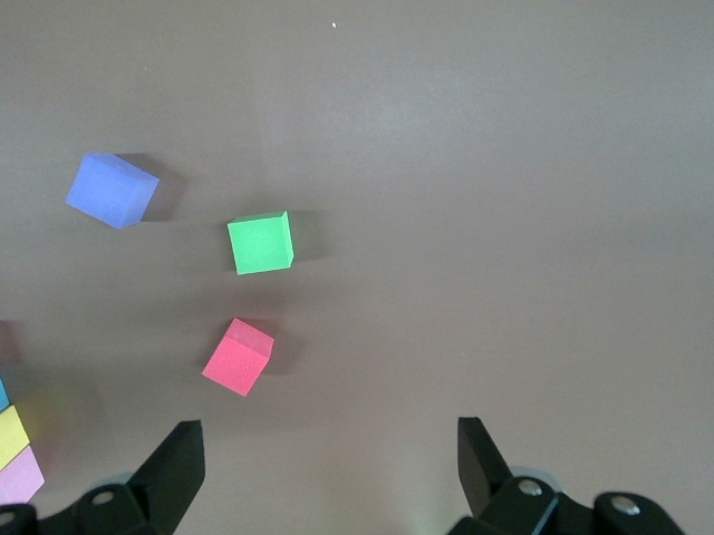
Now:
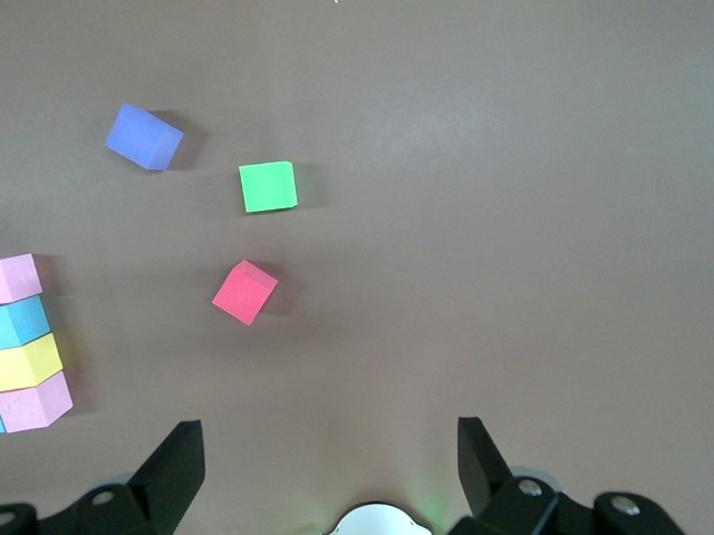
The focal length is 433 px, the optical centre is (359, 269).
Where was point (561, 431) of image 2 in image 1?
[575, 476]
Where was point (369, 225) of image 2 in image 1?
[375, 276]
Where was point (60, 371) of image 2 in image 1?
[27, 446]
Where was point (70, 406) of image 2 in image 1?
[42, 483]
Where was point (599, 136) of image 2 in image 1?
[623, 174]
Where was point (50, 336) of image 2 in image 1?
[11, 409]
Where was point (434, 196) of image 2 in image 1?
[446, 243]
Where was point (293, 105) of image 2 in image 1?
[287, 145]
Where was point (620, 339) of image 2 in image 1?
[638, 382]
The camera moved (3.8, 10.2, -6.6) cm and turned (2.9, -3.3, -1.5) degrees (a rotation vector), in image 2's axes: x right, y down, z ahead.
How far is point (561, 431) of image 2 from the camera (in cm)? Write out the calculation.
Match in image 1: (575, 476)
Lens distortion: small
Without the rotation = (575, 476) rotated by (-2.9, 3.3, 1.5) degrees = (607, 517)
Shift in y = 517 − 431 = 86 px
Pixels from centre = 517 − 269 = 248 px
Depth = (focal length × move down − pixels from centre × move ahead) / shift = (433 × 10.2 − 248 × (-6.6)) / 86 = (4416.6 − (-1636.8)) / 86 = 6053.4 / 86 = 70.4 cm
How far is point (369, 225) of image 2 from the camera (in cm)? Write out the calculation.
Match in image 1: (375, 276)
Lens distortion: small
Without the rotation = (375, 276) rotated by (-2.9, 3.3, 1.5) degrees = (400, 299)
Shift in y = 299 − 225 = 74 px
Pixels from centre = 299 − 269 = 30 px
Depth = (focal length × move down − pixels from centre × move ahead) / shift = (433 × 10.2 − 30 × (-6.6)) / 74 = (4416.6 − (-198)) / 74 = 4614.6 / 74 = 62.4 cm
